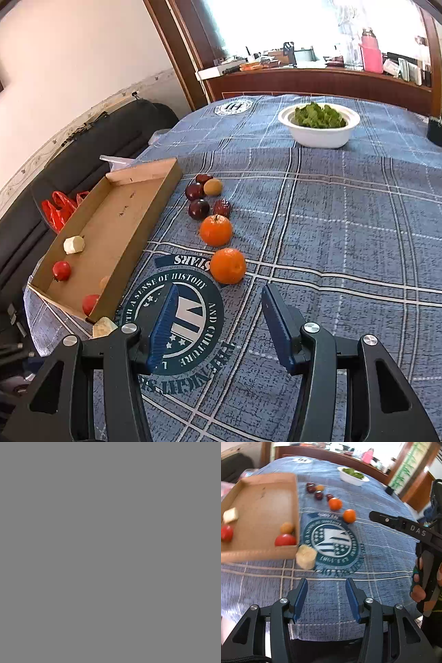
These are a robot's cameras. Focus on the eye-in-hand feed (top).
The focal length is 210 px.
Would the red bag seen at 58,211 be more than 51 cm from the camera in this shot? Yep
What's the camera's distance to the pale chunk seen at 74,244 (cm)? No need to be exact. 29
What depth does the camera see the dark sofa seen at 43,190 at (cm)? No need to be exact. 86
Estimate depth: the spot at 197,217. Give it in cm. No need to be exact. 27
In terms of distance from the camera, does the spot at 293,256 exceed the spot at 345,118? Nope
